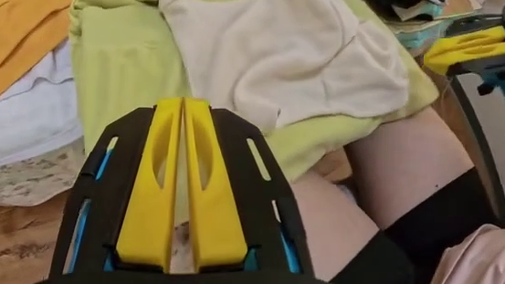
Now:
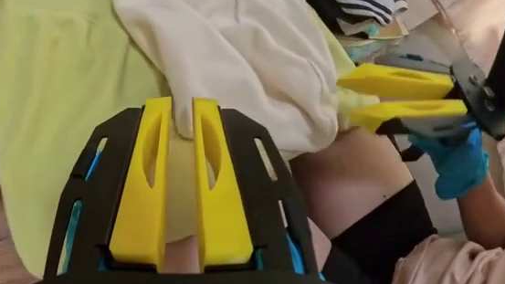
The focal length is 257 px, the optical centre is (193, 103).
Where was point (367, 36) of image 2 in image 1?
[430, 17]
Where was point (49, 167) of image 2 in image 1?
hidden
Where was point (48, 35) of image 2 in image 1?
[119, 63]
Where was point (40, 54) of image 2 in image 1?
[114, 78]
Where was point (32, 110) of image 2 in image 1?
[111, 118]
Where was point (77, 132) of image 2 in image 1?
hidden
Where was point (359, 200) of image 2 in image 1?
[412, 189]
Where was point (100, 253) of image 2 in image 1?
on the gripper
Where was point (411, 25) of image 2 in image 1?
out of view
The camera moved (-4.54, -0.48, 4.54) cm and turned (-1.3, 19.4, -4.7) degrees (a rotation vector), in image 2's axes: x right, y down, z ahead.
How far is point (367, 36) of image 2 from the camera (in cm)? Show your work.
Match in image 1: (430, 17)
Lens distortion: too large to triangulate
Depth ≈ 68.0 cm
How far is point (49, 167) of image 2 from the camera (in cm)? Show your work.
Match in image 1: hidden, so can't triangulate
Depth ≈ 16.2 cm
